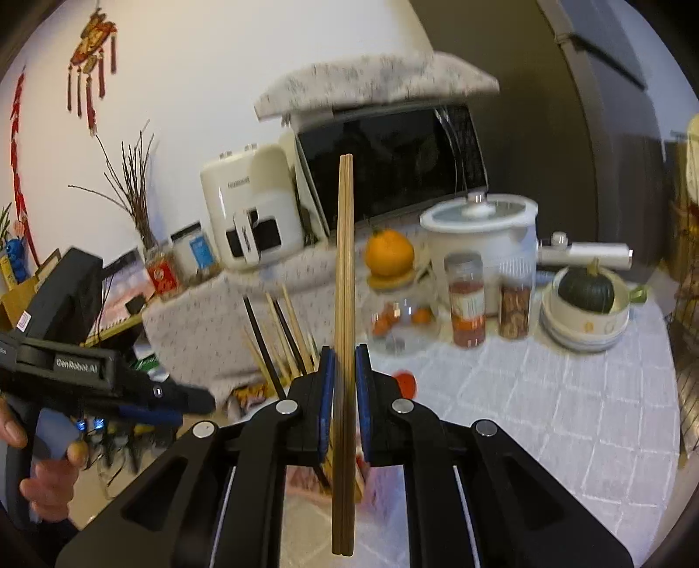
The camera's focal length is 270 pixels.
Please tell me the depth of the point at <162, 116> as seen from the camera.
634 mm
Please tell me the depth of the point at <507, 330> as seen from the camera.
376 mm
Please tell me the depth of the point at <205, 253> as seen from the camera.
632 mm
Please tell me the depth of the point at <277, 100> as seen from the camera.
411 mm
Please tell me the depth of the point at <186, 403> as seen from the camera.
121 mm
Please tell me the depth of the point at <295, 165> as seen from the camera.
621 mm
